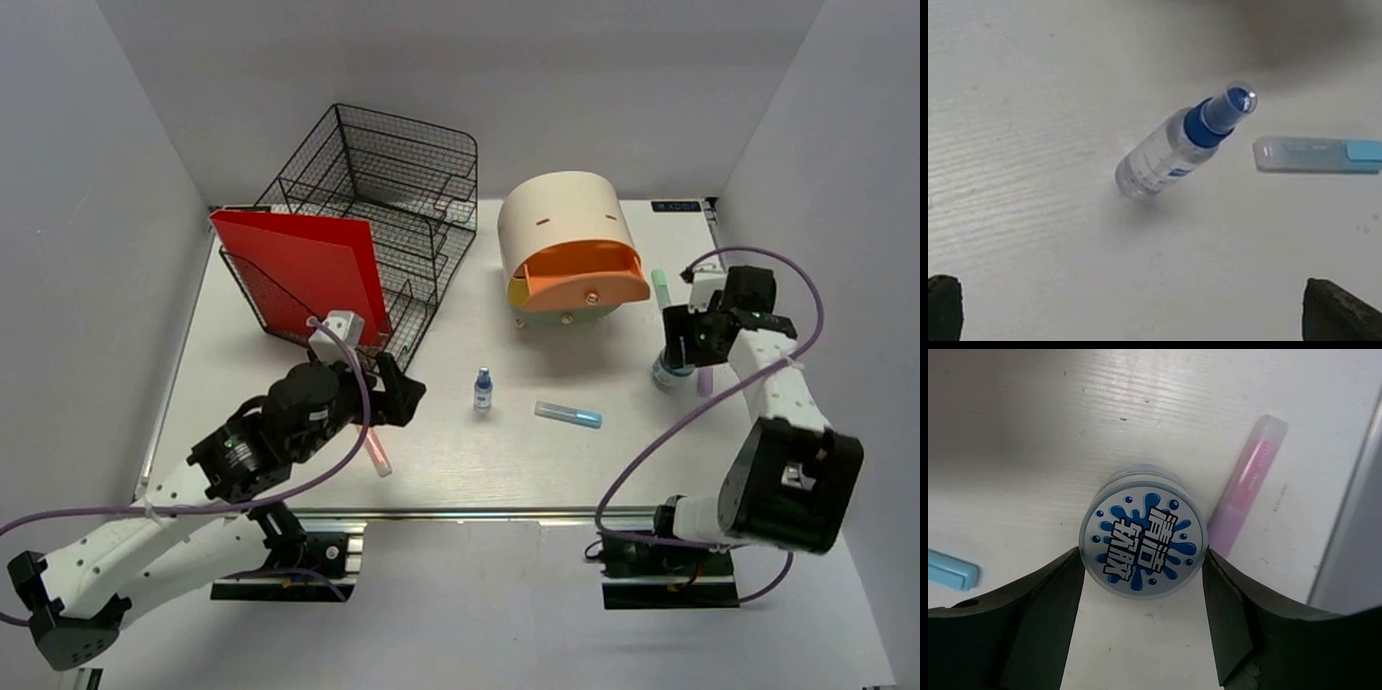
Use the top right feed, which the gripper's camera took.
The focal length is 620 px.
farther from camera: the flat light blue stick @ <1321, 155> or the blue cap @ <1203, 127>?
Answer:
flat light blue stick
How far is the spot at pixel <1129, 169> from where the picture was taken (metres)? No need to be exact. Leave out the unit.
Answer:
0.38
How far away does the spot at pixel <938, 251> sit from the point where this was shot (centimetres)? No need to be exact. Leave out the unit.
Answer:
34
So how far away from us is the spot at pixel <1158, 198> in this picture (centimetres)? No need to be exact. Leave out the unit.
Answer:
41
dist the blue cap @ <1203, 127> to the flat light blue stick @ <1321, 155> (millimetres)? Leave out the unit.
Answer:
179
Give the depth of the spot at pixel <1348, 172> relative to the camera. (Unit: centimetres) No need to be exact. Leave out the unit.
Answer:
49
